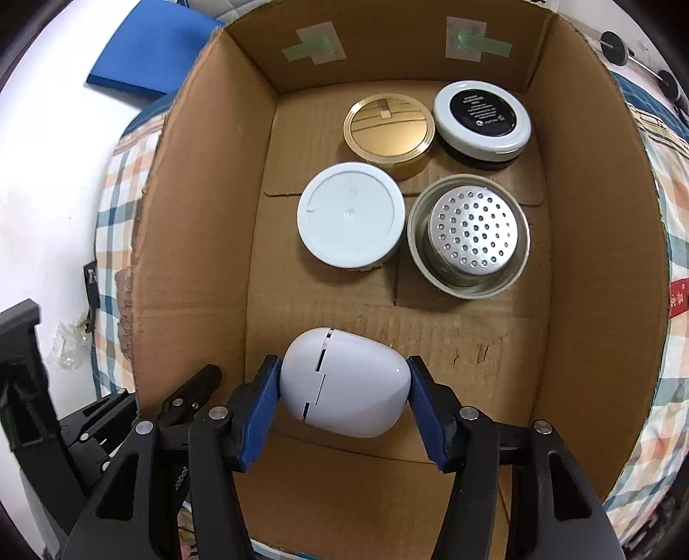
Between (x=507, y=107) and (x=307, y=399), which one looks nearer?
(x=307, y=399)

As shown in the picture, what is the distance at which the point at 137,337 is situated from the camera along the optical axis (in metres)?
0.12

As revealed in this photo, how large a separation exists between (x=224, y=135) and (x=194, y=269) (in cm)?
10.1

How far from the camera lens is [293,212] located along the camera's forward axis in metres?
0.21

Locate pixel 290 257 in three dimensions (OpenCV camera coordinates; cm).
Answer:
(-4.0, -2.7, 20.7)

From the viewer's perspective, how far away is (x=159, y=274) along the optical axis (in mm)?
129

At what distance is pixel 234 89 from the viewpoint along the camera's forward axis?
153 millimetres

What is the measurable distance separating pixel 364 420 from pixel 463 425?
0.05 m

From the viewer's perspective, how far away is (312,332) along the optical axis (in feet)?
0.36

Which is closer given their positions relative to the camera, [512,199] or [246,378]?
[512,199]

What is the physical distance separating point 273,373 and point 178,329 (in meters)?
0.09

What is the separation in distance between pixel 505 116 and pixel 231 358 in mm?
278

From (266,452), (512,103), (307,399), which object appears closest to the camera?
(307,399)

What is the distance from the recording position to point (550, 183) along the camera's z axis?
0.14m

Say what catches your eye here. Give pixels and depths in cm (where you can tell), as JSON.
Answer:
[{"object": "cardboard box", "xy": [603, 302]}, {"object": "gold tin", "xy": [387, 129], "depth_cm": 15.4}, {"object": "perforated insert", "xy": [469, 235], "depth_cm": 11.9}, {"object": "white-lidded tub", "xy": [351, 213], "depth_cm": 15.7}, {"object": "white egg-shaped case", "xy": [344, 384], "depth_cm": 10.2}]

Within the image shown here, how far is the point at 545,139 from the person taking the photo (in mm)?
135

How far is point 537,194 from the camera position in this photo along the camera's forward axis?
150mm

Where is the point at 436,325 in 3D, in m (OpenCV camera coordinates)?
(0.065, 0.022, 0.173)
